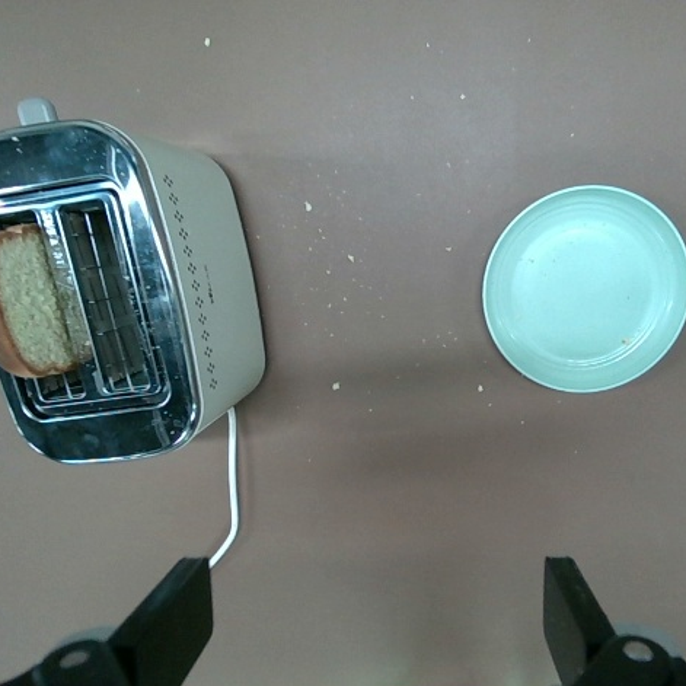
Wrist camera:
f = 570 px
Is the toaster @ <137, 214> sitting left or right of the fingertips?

left

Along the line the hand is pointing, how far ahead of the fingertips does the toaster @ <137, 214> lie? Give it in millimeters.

238

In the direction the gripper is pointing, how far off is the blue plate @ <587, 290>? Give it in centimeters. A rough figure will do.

40

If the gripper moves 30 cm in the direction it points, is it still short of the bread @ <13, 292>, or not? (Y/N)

N

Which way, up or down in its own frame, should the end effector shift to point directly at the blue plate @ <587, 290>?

up

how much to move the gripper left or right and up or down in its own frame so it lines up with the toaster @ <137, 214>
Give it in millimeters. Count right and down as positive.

(-183, -140)

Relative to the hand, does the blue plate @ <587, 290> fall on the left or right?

right

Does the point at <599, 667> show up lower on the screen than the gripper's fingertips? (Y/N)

Y

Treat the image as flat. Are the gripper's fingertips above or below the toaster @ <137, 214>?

below

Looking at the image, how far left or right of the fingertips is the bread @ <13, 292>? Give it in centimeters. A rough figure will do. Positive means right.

-26

